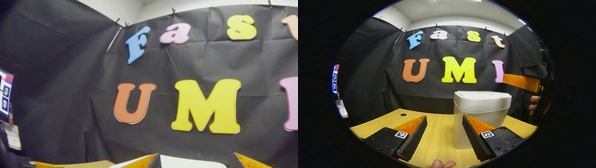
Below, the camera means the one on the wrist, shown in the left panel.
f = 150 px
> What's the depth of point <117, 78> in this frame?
Roughly 1.106 m.
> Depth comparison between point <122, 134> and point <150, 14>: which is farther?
Point <150, 14> is further away.
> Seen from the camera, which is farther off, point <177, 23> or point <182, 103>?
It would be point <177, 23>.
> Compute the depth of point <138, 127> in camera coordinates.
It's about 0.823 m away.
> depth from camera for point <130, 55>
1.145 m, roughly.
